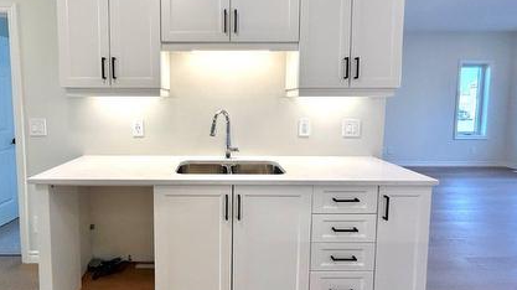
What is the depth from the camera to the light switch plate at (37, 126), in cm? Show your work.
Edges: (37, 117), (37, 136)
True size across the line of sight ≈ 15.1 cm
Size in pixels = 136 − 117 = 19 px
Focal length ≈ 290 px
Distance = focal length × true size / size in pixels = 290 × 15.1 / 19 = 230.5 cm
